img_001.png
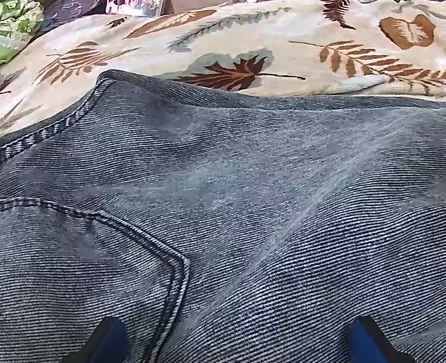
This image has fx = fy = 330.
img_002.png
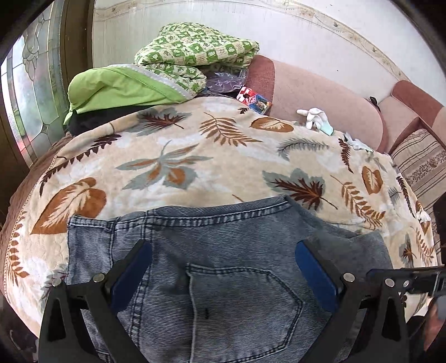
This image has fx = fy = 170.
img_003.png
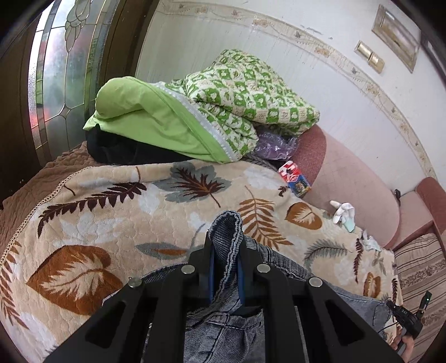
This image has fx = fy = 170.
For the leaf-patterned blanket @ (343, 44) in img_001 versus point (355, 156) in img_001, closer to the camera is point (355, 156) in img_001.
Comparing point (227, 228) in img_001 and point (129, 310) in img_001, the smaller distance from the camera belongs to point (129, 310) in img_001.
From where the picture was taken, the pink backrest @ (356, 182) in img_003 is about fifty centimetres away.
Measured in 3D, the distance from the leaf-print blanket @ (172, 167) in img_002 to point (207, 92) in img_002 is thirty-seven centimetres.
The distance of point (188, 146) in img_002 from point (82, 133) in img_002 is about twenty-eight centimetres.
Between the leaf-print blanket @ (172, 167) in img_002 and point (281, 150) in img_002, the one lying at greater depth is point (281, 150) in img_002.
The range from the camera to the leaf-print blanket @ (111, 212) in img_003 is twenty-five centimetres.
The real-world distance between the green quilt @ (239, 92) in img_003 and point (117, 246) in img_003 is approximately forty-three centimetres.
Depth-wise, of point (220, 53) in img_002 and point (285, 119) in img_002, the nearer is point (220, 53) in img_002.
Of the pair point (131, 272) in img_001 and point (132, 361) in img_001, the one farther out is point (131, 272) in img_001.
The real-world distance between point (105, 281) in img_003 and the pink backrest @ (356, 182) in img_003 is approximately seventy-six centimetres.
